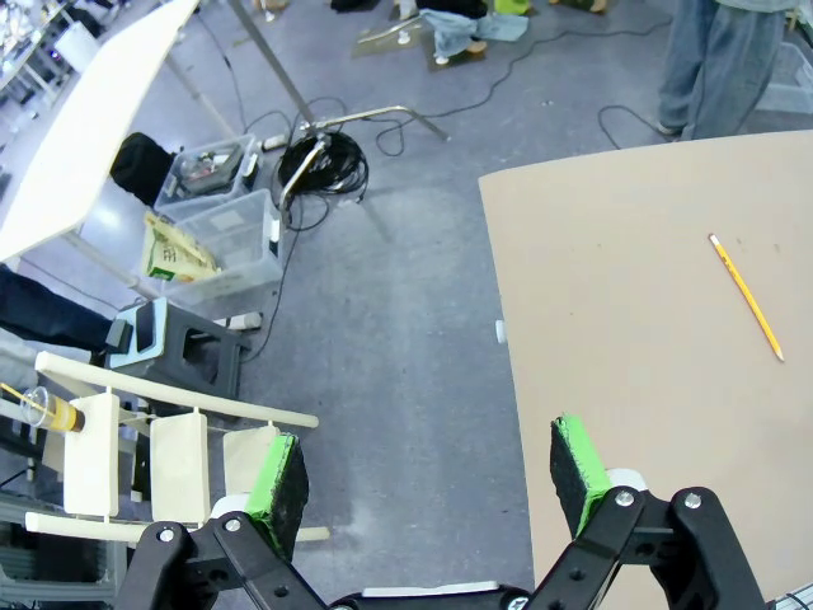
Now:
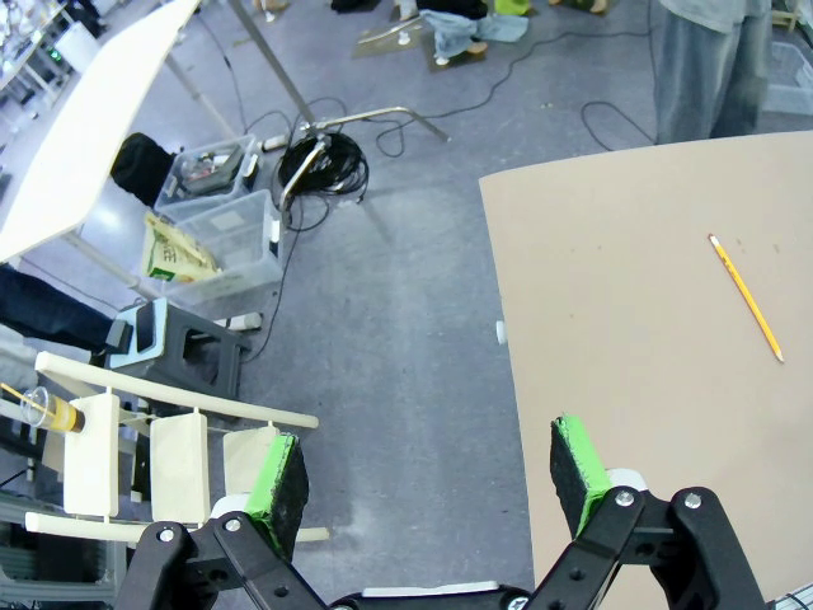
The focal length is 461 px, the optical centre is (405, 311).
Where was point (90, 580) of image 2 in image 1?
[91, 579]
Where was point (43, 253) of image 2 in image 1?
[43, 253]
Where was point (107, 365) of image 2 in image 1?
[107, 365]
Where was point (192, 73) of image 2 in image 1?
[192, 72]
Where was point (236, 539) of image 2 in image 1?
on the gripper
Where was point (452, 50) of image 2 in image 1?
[452, 49]
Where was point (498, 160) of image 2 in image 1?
[498, 160]
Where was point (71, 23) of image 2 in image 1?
[71, 23]
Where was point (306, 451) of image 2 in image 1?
[306, 451]
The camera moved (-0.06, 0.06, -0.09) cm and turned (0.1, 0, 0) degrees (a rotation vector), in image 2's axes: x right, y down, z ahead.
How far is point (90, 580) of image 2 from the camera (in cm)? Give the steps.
In image 1: (91, 579)
Lens distortion: too large to triangulate
Estimated depth ≈ 134.5 cm
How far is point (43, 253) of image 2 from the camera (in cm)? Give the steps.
In image 1: (43, 253)
Lens distortion: too large to triangulate
Estimated depth ≈ 248.5 cm
